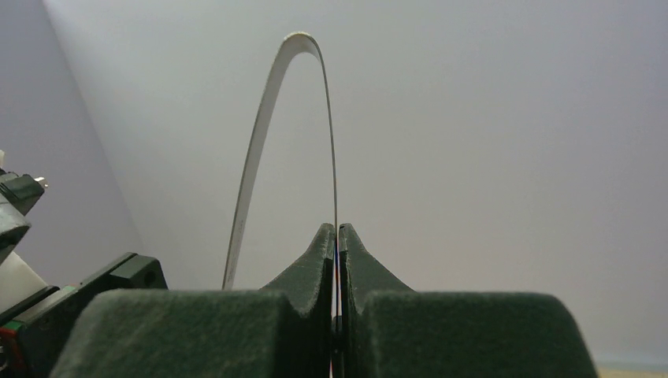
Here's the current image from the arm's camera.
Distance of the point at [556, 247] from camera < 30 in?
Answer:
Yep
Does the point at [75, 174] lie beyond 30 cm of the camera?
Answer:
Yep
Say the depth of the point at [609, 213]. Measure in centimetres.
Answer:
53.6 cm
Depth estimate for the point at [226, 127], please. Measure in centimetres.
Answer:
71.5 cm
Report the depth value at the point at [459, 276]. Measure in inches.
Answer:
25.5 in
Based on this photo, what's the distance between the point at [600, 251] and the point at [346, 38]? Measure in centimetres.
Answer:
54.9 cm
